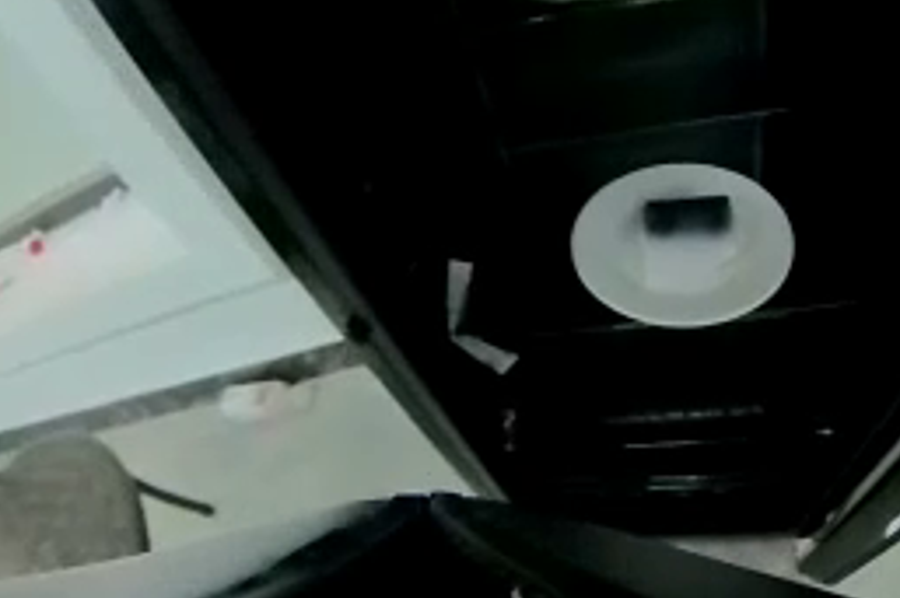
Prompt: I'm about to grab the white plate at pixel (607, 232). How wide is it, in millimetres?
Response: 149 millimetres or so.

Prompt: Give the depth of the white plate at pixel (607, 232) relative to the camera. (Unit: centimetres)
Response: It's roughly 36.8 centimetres from the lens.

